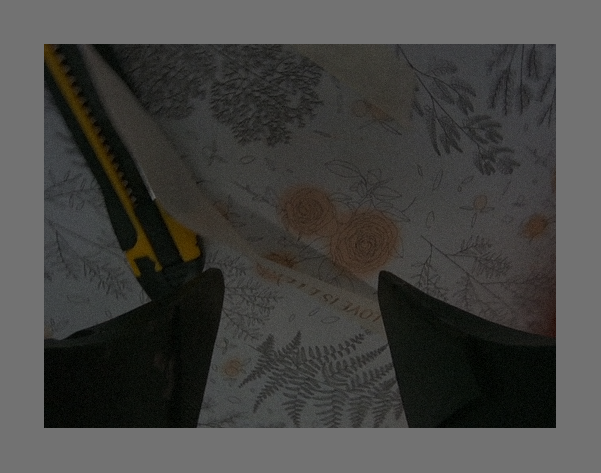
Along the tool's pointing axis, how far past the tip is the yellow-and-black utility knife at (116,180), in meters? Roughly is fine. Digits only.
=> 0.03
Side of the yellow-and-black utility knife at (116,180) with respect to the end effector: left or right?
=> left
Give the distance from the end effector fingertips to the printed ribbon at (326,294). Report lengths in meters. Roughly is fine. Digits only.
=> 0.06
